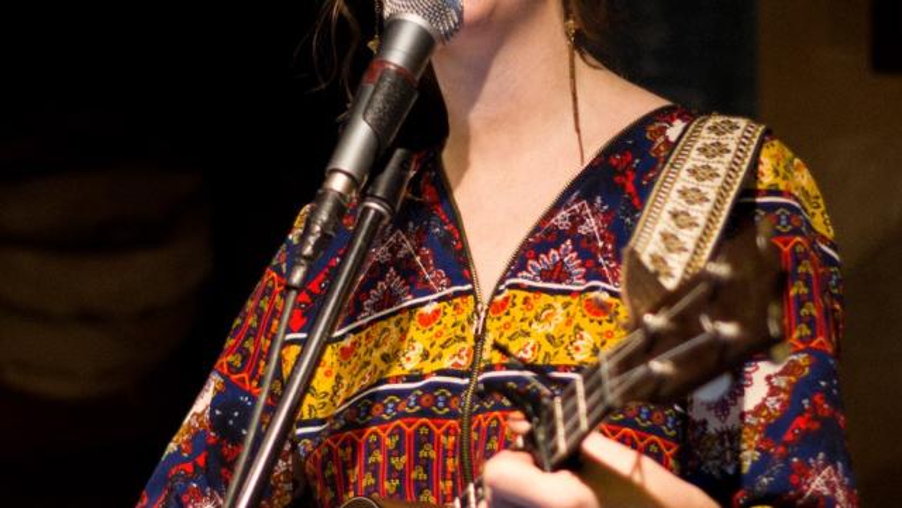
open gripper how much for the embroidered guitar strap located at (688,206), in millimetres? To grasp the embroidered guitar strap located at (688,206), the gripper must open about 54 millimetres.
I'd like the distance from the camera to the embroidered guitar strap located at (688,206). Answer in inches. The embroidered guitar strap located at (688,206) sits 61.2 inches from the camera.
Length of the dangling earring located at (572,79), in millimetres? The longest measurement of the dangling earring located at (572,79) is around 122 millimetres.
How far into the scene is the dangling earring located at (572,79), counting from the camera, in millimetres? The camera sees the dangling earring located at (572,79) at a depth of 1745 millimetres.
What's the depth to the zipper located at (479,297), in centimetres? The camera sees the zipper located at (479,297) at a depth of 169.5 centimetres.
